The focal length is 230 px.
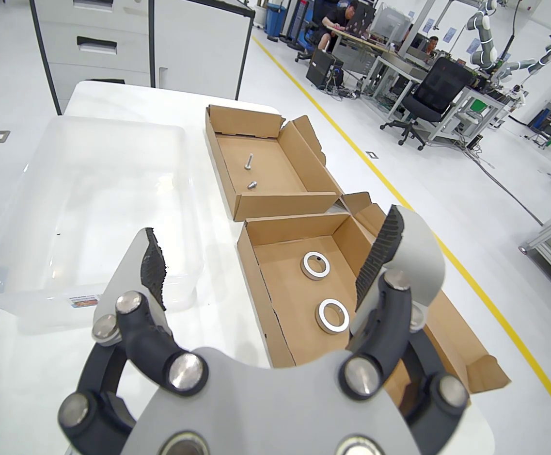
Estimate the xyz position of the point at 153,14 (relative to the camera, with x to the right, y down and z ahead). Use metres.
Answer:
(-0.431, -0.747, 0.744)

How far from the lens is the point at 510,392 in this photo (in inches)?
46.37

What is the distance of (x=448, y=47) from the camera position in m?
3.616

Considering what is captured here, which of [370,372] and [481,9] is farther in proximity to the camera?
[481,9]

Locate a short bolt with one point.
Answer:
[252,186]

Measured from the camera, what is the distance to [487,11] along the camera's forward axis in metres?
2.554

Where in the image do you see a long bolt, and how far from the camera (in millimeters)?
(249,162), 539 millimeters

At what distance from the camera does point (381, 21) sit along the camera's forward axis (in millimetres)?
3512

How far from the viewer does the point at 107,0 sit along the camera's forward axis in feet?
2.266

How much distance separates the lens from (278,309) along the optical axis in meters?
0.352

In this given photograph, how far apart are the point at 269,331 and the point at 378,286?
25.0 centimetres

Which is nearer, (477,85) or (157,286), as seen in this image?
(157,286)

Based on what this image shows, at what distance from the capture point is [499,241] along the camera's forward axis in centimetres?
216.8

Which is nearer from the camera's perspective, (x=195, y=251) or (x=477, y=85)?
(x=195, y=251)

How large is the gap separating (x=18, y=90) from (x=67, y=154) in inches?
83.74

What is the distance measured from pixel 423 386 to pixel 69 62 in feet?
4.062

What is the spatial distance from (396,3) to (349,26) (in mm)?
1859

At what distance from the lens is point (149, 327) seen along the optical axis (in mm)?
71

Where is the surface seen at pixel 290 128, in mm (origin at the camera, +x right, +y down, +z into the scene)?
(34, -277, 641)
